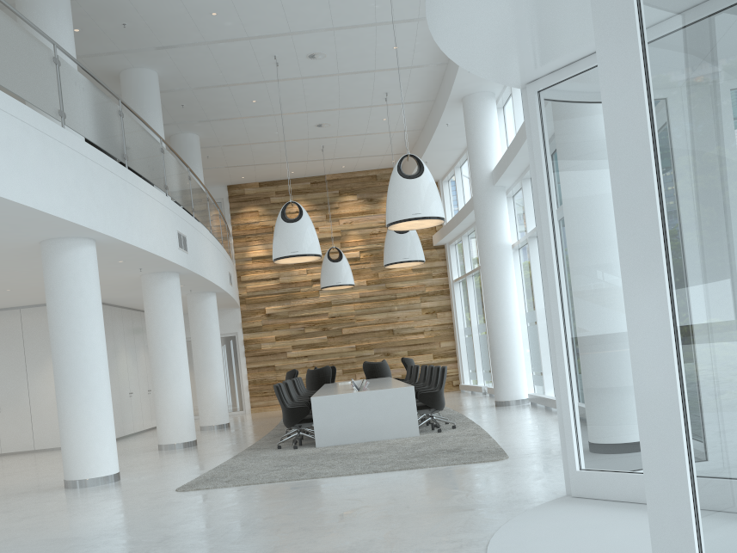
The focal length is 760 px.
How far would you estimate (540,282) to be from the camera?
1414 cm

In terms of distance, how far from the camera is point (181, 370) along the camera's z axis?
13.3 m

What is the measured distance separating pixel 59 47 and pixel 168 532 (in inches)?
240

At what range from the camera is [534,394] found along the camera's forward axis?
14.1 metres

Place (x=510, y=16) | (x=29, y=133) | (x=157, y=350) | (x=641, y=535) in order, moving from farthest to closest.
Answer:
(x=157, y=350)
(x=29, y=133)
(x=510, y=16)
(x=641, y=535)

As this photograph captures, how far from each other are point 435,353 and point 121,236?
524 inches

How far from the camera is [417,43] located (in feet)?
46.1

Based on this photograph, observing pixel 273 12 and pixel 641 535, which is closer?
pixel 641 535

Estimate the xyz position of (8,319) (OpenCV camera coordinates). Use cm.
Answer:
(-761, 92, 1618)

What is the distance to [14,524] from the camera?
709cm

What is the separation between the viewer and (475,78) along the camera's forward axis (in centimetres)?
1451

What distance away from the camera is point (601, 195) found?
17.7 feet

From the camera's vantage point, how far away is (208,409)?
16887 millimetres

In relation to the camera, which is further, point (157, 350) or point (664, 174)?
point (157, 350)

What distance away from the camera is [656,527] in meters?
2.68

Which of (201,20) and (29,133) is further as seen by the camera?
(201,20)

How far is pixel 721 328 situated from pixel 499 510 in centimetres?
324

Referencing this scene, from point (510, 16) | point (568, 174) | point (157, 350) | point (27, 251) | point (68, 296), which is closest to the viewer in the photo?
point (510, 16)

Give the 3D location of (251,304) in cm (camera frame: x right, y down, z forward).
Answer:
(-341, 81, 2234)

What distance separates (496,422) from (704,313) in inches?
370

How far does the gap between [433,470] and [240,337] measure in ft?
50.2

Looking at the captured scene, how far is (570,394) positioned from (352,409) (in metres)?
5.63

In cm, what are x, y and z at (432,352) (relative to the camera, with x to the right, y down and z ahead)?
(186, 221, 2214)
